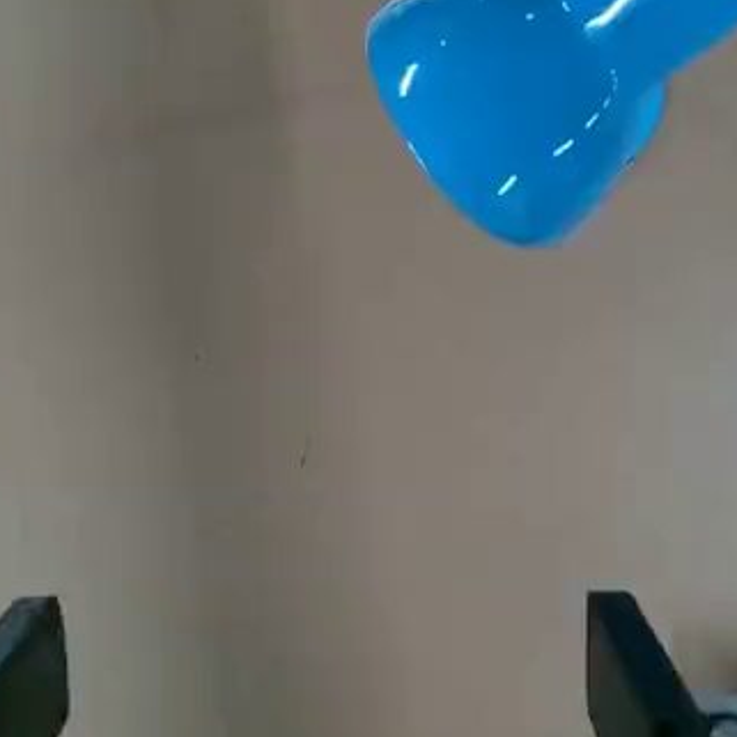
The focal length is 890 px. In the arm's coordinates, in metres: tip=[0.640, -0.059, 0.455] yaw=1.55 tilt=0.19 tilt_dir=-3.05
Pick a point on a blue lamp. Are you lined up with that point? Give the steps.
Blue lamp: pixel (575, 79)
Going straight down, the gripper lands at: (387, 417)
Gap right in the picture ≈ 0.069 m
Gap up in the picture ≈ 0.131 m
Picture right, in the arm's axes = (cos(yaw), sin(yaw)) = (cos(1.55), sin(1.55)) = (0.021, 1.000)
Picture up, in the arm's axes = (-sin(yaw), cos(yaw)) = (-1.000, 0.021)
Move = gap right · picture right + gap up · picture up = 0.069 · (0.021, 1.000) + 0.131 · (-1.000, 0.021) = (-0.130, 0.072) m
New position = tip + move = (0.640, -0.059) + (-0.130, 0.072) = (0.510, 0.013) m
Length of the move = √((-0.130)² + 0.072²) = 0.149 m
Lined up (within 0.02 m)? 0.149 ≥ 0.02, so no
